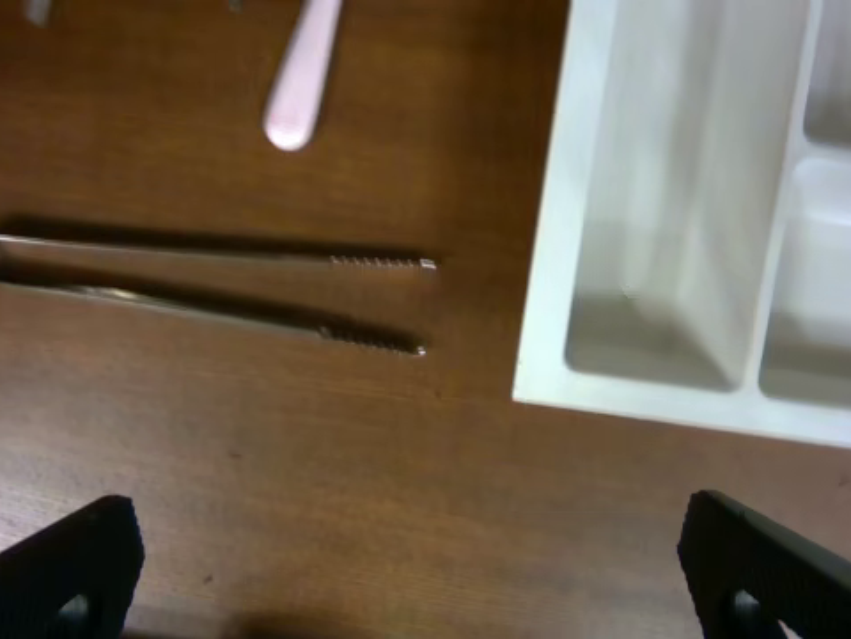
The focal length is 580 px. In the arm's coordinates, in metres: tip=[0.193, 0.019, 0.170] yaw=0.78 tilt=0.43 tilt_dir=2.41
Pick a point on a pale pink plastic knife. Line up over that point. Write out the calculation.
Pale pink plastic knife: at (296, 91)
Where the gripper would land: (420, 381)
Offset right in the image ≈ -0.059 m
Offset up in the image ≈ 0.134 m
Image right, in the arm's axes = (cos(yaw), sin(yaw)) = (cos(0.78), sin(0.78)) = (0.711, 0.703)
Image up, in the arm's axes = (-sin(yaw), cos(yaw)) = (-0.703, 0.711)
Move = offset right × image right + offset up × image up = -0.059 × (0.711, 0.703) + 0.134 × (-0.703, 0.711) = (-0.136, 0.054) m
Goal = tip + move = (0.193, 0.019) + (-0.136, 0.054) = (0.057, 0.073) m
Distance to move = √((-0.136)² + 0.054²) = 0.146 m
Already lined up (within 0.02 m)? 0.146 ≥ 0.02, so no
